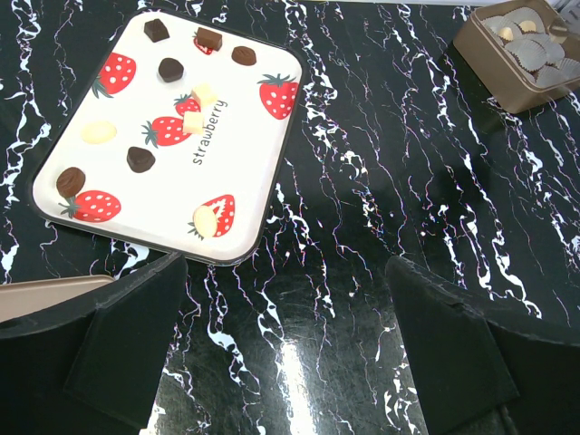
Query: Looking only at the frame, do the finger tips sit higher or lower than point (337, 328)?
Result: Higher
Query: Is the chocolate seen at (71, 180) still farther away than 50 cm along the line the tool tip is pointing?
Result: No
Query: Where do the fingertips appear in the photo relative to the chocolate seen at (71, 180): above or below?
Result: Below
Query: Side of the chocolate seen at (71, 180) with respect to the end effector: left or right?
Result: Left
